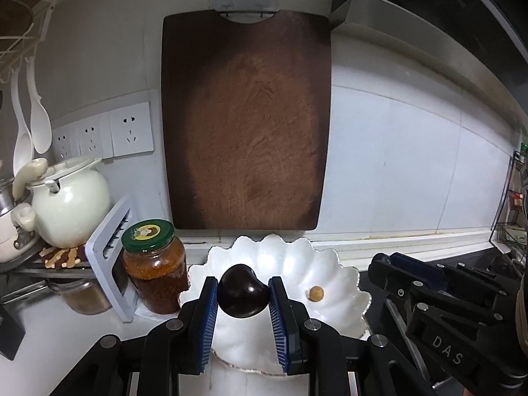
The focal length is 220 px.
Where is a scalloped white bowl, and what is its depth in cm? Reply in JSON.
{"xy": [332, 269], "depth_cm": 37.5}
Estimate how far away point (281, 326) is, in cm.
7.7
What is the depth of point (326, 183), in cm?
39.5
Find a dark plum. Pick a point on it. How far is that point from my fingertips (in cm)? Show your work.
Where the fingertips would meet: pixel (242, 283), depth ≈ 13.1 cm
Dark plum: pixel (243, 291), depth ≈ 10.9 cm
Forward = object depth − fingertip depth = 10.9 − 13.1 = -2.2 cm
Right of the fingertips ≈ 0.1 cm
Down from the fingertips ≈ -0.2 cm
Total distance = √(forward² + right² + down²) = √((-2.2)² + 0.1² + (-0.2)²) = 2.2 cm
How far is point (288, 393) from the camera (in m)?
0.228
